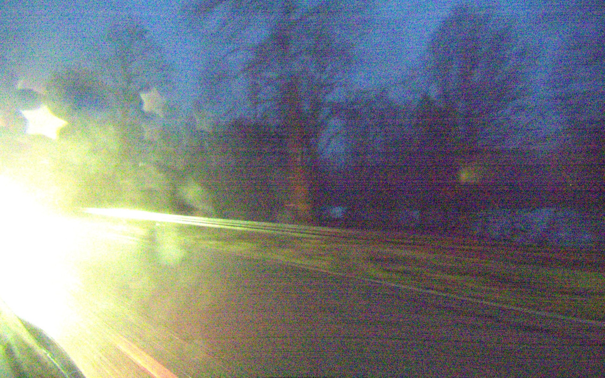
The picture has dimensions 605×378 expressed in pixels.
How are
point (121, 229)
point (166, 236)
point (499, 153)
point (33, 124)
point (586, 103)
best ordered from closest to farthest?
point (166, 236) < point (121, 229) < point (586, 103) < point (499, 153) < point (33, 124)

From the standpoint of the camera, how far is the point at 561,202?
83.4 feet

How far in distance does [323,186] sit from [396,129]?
47.5m

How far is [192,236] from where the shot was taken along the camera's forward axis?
35.4 ft

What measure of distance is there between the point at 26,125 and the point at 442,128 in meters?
55.9

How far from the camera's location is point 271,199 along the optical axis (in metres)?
55.0

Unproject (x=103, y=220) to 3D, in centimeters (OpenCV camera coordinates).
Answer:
(-1204, 193, 1950)

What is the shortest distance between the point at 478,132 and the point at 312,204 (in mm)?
19324

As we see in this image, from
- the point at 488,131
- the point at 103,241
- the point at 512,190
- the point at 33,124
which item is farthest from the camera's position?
the point at 33,124

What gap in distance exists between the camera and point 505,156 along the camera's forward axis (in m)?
30.9

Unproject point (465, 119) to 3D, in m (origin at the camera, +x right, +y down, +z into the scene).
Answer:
(16.76, -6.63, 31.47)

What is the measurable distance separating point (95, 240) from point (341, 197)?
44.2 meters

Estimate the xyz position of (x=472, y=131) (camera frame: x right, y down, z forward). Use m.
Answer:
(17.09, -5.38, 30.80)

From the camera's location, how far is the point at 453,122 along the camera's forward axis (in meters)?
32.7

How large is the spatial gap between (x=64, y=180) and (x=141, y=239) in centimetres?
5493

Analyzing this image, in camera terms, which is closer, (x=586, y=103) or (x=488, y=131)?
(x=586, y=103)

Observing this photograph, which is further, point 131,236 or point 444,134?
point 444,134

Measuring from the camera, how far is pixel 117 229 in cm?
1443

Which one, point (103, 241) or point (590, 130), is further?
point (590, 130)

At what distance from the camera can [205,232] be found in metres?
12.0

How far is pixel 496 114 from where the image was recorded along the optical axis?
30203 millimetres

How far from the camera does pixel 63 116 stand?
163ft

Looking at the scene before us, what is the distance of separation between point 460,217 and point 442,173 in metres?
8.22
